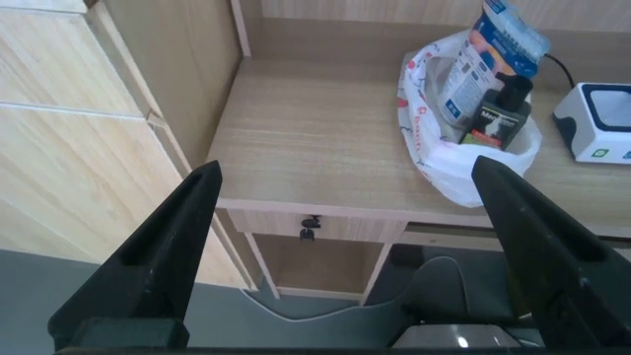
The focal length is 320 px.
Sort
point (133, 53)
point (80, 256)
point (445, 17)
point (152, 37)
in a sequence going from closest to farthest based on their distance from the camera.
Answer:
point (133, 53), point (152, 37), point (445, 17), point (80, 256)

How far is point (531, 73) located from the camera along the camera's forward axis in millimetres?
414

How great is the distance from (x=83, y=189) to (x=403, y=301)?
3.052 feet

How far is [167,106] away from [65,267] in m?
1.10

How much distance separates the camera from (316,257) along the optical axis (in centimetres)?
103.8

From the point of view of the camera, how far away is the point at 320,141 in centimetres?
52.4

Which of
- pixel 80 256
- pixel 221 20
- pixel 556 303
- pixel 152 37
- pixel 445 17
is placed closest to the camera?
pixel 556 303

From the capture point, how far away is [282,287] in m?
0.99

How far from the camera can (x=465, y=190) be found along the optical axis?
1.395ft

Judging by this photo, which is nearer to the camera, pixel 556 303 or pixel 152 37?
pixel 556 303

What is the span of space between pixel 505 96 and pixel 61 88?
1.764 feet

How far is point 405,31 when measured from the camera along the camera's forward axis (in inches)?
27.38

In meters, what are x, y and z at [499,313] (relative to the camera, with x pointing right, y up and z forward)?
(0.592, -0.400, 1.049)

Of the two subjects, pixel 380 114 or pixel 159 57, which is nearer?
pixel 159 57

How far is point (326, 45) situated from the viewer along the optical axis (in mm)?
666

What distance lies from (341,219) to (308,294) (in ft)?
2.01

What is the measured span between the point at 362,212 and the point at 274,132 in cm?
19.4

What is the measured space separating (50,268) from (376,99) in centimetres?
129.0

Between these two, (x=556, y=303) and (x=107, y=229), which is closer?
(x=556, y=303)

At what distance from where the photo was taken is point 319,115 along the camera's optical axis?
0.56 m

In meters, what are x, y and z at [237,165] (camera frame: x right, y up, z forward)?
(-0.116, 0.033, 0.497)

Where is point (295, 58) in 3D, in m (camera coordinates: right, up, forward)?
(-0.036, 0.251, 0.640)

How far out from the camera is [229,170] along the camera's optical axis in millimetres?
492
